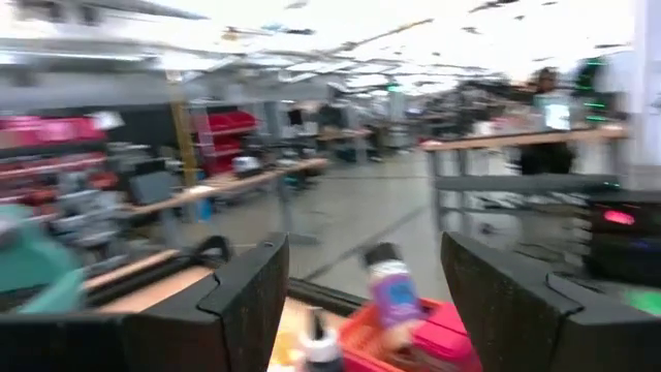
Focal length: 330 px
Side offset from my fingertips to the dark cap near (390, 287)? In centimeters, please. right: 5.1
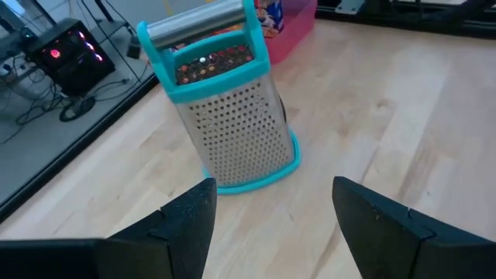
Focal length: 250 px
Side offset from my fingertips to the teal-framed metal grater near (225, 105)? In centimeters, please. left: 3.6
